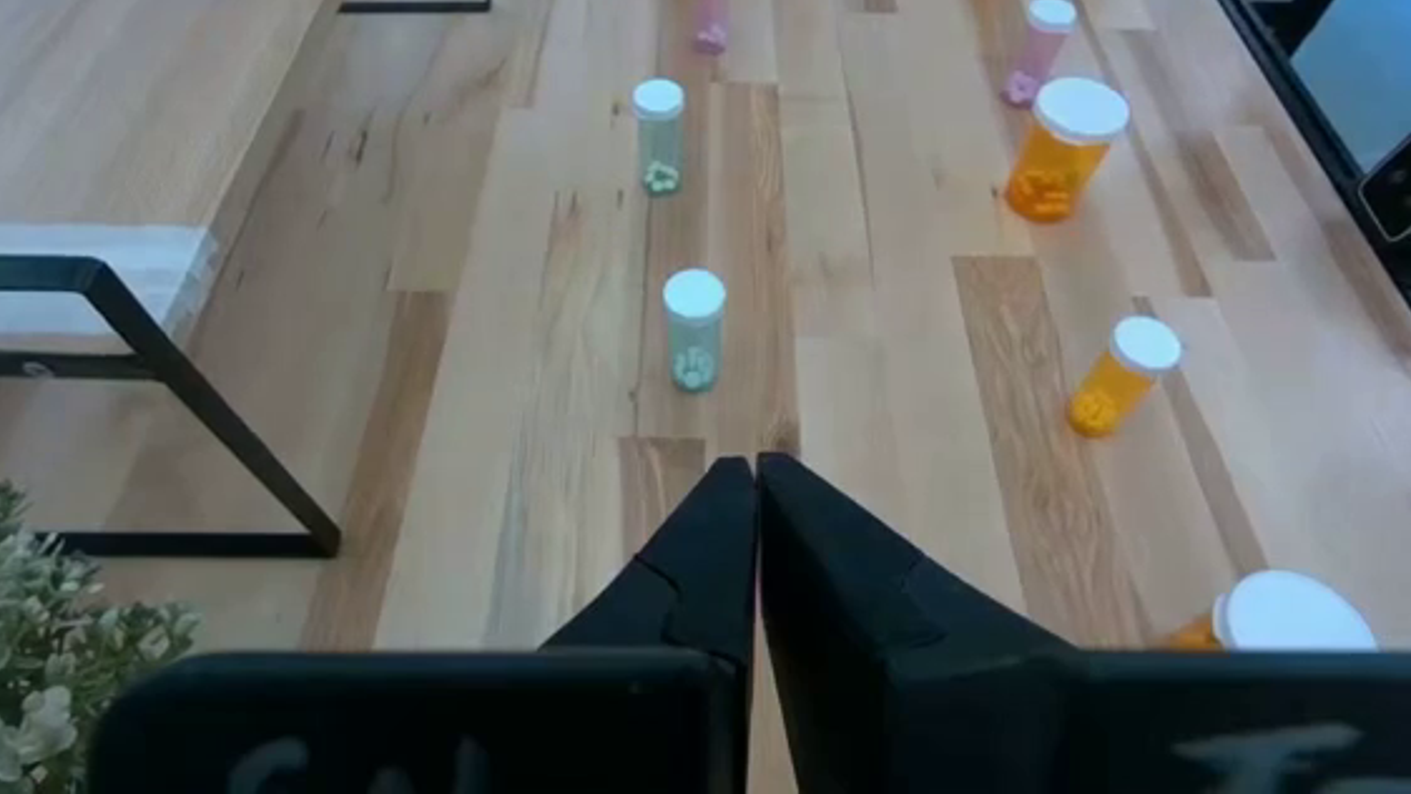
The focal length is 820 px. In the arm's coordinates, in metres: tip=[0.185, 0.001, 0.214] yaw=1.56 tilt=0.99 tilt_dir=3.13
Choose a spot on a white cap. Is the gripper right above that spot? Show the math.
White cap: pixel (1279, 614)
Where the gripper would land: (702, 783)
Error right in the picture ≈ 0.189 m
Error up in the picture ≈ 0.040 m
Picture right, in the arm's axes = (cos(yaw), sin(yaw)) = (cos(1.56), sin(1.56)) = (0.011, 1.000)
Picture up, in the arm's axes = (-sin(yaw), cos(yaw)) = (-1.000, 0.011)
Move = error right * picture right + error up * picture up = 0.189 * (0.011, 1.000) + 0.040 * (-1.000, 0.011) = (-0.038, 0.189) m
Target = tip + move = (0.185, 0.001) + (-0.038, 0.189) = (0.147, 0.190) m
Length of the move = sqrt((-0.038)^2 + 0.189^2) = 0.193 m
Lined up (within 0.02 m)? 0.193 >= 0.02, so no
